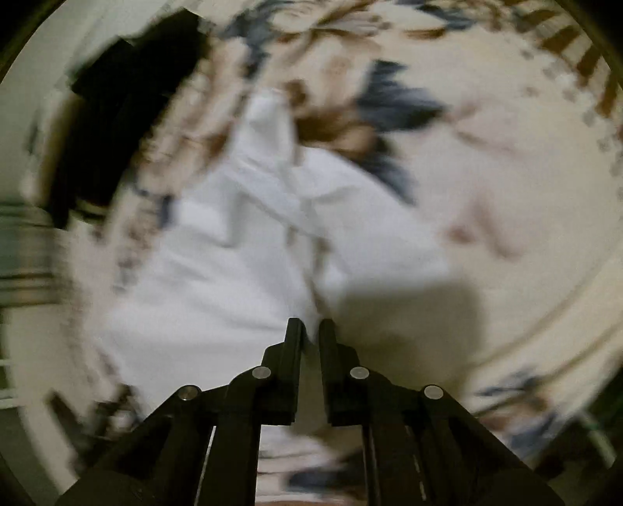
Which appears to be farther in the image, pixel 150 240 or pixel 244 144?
pixel 150 240

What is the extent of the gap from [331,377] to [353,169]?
102 mm

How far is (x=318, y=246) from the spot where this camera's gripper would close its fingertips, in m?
0.047

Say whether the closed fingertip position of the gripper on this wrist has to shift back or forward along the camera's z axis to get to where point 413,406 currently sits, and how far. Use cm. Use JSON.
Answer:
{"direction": "back", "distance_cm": 6.9}

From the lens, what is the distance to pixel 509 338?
0.090 meters

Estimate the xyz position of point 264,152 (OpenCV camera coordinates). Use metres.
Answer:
(-0.030, -0.072, 0.142)

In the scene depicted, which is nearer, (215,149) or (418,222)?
(418,222)

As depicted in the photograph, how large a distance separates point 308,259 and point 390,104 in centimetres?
10.4

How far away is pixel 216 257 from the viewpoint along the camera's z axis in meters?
0.165

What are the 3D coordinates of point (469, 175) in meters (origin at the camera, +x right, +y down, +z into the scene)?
(0.080, -0.045, 0.096)

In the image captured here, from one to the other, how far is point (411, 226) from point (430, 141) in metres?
0.049

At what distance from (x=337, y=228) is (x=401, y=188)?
0.133ft

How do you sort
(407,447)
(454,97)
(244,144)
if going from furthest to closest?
(244,144) → (454,97) → (407,447)

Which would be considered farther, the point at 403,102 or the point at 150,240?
the point at 150,240

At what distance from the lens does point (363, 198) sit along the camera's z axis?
0.120m

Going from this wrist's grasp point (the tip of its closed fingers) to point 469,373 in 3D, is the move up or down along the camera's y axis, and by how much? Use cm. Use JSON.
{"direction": "down", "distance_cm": 2.4}

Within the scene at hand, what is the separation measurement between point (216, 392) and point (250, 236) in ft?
0.342

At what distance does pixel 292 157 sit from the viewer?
5.30 inches

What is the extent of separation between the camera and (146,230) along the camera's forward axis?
0.224 metres

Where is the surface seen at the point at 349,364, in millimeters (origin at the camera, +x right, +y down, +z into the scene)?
(14, 38, 83)

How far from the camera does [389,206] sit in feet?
0.376

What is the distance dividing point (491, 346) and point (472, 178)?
3.47 inches

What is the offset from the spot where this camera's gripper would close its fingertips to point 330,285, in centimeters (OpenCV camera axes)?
(1.0, -2.5, 0.2)

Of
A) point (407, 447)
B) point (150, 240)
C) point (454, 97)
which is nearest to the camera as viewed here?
point (407, 447)

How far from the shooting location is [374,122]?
0.115m

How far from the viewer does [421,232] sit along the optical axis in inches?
4.27

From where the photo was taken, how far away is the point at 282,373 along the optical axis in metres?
0.079
